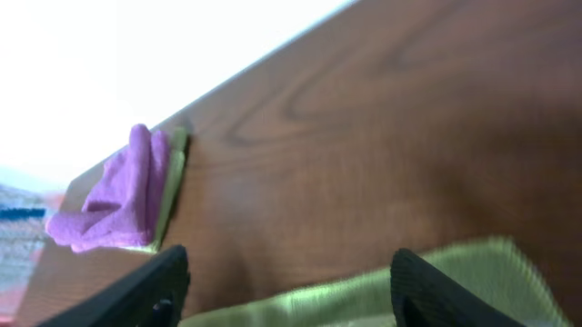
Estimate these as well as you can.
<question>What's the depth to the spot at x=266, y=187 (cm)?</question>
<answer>About 27.9 centimeters.</answer>
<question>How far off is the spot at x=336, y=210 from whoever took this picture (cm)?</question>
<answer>About 22.0 centimeters.</answer>
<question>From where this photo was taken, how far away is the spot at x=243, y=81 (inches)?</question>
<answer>About 15.2 inches.</answer>
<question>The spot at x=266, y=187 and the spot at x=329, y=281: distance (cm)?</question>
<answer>About 10.8 centimeters.</answer>
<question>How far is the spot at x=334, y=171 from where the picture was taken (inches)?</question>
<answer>About 9.2 inches.</answer>
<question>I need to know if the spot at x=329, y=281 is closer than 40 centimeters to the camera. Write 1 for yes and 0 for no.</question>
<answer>1</answer>
